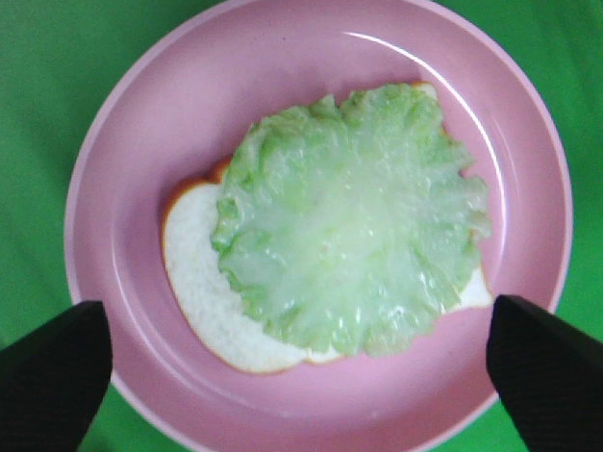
- Can you tell if the bread near (205, 289) is more than 400 mm away from the camera? Return a boolean.
- False
- How distant is the lettuce near (349, 218) from point (584, 194)?
- Roughly 134 mm in a straight line.
- Give an estimate of the distance between the plate near (138, 141) and point (319, 56).
- About 82 mm apart.
- Please estimate how far point (457, 320) lies from the bread near (205, 289).
- roughly 125 mm
- what's the real distance point (326, 98) to point (181, 262)
- 88 mm
